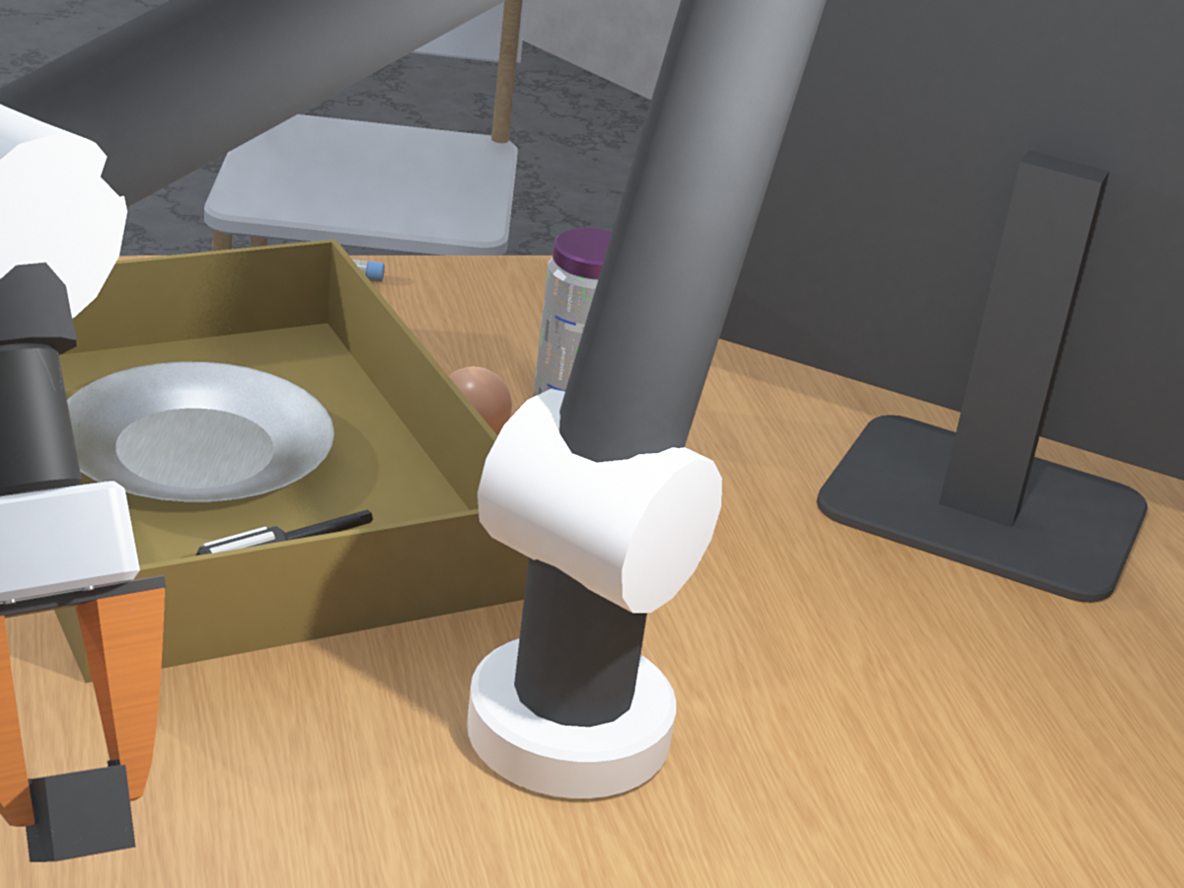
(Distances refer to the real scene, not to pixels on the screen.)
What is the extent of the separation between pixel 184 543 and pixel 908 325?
0.533m

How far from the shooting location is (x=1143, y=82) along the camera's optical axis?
130.0 cm

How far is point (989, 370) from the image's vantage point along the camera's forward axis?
1403mm

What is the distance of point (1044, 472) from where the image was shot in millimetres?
1524

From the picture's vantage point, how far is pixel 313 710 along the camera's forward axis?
1195 millimetres

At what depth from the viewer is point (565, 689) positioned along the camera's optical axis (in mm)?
1140

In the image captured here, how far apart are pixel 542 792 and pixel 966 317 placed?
0.495 metres

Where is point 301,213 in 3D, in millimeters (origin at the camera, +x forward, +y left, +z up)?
(2892, 419, 332)

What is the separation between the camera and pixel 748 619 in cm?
132.9

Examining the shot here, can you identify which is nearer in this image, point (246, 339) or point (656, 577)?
point (656, 577)

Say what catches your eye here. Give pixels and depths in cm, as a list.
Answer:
- cube (81, 815): 83.6 cm

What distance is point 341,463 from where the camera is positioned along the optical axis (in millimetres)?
1434

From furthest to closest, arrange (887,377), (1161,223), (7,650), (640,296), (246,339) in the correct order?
(246,339)
(887,377)
(1161,223)
(640,296)
(7,650)

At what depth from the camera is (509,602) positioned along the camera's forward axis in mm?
1314

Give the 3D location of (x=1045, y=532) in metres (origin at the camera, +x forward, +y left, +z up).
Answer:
(1.448, -0.328, -0.064)

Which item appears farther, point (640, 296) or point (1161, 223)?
point (1161, 223)

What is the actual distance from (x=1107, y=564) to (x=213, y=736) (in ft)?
2.111

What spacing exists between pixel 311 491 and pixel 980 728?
1.586 feet
